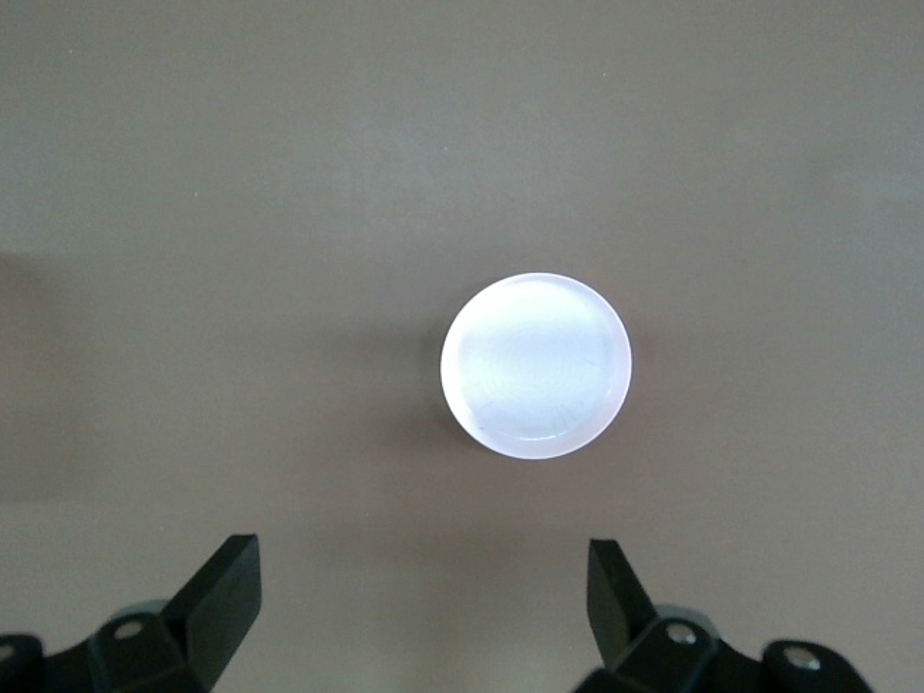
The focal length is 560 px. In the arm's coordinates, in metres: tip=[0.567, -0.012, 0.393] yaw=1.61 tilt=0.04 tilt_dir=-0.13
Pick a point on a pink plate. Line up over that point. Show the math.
Pink plate: at (536, 365)
Going straight down, the gripper lands at: (453, 346)
Error right in the picture ≈ 0.082 m
Error up in the picture ≈ -0.021 m
Picture right, in the arm's axes = (cos(yaw), sin(yaw)) = (cos(1.61), sin(1.61)) = (-0.039, 0.999)
Picture up, in the arm's axes = (-sin(yaw), cos(yaw)) = (-0.999, -0.039)
Move = error right · picture right + error up · picture up = 0.082 · (-0.039, 0.999) + (-0.021) · (-0.999, -0.039) = (0.018, 0.083) m
Target = tip + move = (0.567, -0.012) + (0.018, 0.083) = (0.585, 0.071) m
Length of the move = √(0.018² + 0.083²) = 0.085 m
Already lined up (within 0.02 m)? 0.085 ≥ 0.02, so no
